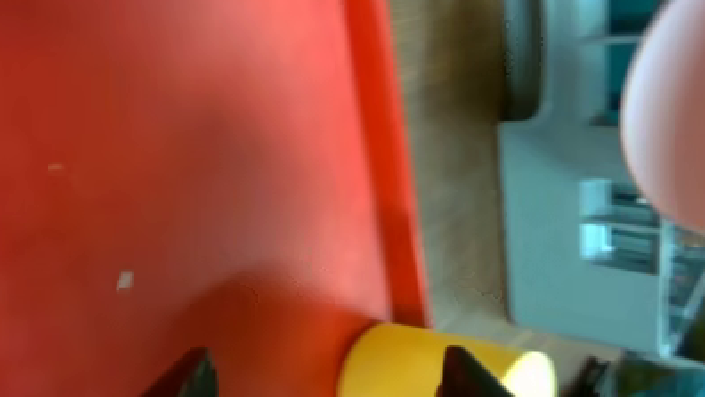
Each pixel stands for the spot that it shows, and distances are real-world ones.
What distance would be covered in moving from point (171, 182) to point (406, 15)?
0.161 m

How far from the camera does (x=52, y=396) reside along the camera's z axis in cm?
18.4

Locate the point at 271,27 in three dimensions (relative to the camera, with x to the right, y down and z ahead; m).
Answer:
(-0.033, -0.069, 0.230)

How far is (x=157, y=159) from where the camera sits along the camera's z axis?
20.0 cm

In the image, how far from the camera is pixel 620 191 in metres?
0.366

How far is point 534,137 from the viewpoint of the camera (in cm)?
37.6

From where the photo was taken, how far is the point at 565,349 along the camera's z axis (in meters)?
0.543

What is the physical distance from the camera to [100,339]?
194 millimetres

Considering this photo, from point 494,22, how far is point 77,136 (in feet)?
0.907

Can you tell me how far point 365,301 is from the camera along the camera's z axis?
0.987ft

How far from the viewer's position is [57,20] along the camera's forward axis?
0.169 m

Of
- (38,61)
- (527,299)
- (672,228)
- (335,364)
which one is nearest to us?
(38,61)

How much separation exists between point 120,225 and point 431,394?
0.146m

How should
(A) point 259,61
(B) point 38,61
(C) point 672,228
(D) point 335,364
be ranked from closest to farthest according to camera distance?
(B) point 38,61 → (A) point 259,61 → (D) point 335,364 → (C) point 672,228

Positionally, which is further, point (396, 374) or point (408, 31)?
point (408, 31)

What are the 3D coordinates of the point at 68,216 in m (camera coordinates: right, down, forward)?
(-0.090, 0.006, 0.180)

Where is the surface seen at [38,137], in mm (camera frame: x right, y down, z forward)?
(-95, -18, 169)

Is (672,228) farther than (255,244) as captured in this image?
Yes

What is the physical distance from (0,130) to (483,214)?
0.299 m

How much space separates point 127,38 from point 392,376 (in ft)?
0.601

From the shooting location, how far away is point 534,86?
0.374m

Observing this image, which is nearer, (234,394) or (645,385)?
(234,394)

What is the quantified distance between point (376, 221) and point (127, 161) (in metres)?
0.140
